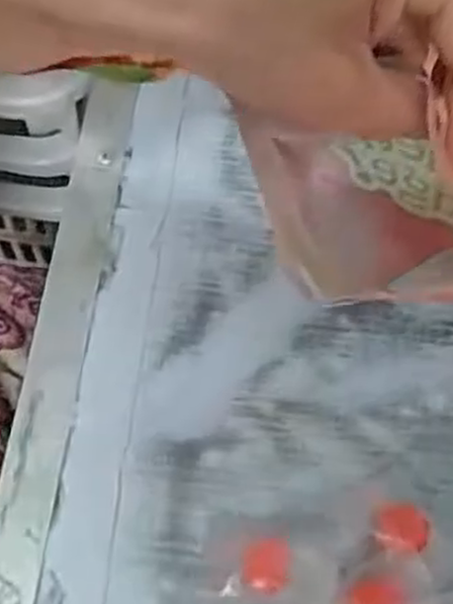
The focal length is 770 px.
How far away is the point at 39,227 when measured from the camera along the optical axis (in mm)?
681

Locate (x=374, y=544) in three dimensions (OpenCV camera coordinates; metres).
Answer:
(0.060, 0.098, 0.315)

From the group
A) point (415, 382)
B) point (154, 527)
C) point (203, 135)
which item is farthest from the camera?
point (203, 135)

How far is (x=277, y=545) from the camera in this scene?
320 mm

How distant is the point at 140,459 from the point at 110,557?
42mm

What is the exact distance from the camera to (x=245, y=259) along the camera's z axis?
373 mm

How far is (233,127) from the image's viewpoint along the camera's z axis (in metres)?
0.402

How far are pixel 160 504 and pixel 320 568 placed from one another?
7.0cm

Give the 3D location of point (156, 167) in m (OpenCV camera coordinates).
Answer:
(-0.036, -0.069, 0.392)

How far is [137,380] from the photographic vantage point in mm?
345

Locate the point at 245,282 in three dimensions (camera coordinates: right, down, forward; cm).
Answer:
(0.9, -1.0, 36.8)

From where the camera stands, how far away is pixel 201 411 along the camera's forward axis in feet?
1.122

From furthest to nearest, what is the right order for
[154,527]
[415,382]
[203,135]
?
[203,135], [415,382], [154,527]

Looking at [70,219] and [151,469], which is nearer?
[151,469]

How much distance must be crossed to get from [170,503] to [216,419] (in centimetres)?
4.1

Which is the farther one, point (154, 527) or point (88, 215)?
point (88, 215)

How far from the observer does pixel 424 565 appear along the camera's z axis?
0.308 metres

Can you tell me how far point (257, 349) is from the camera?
35.5cm

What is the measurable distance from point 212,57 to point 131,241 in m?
0.176

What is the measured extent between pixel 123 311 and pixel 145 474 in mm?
76

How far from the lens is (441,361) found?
1.181ft

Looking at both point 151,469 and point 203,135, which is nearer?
point 151,469

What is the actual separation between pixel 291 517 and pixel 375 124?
175 millimetres
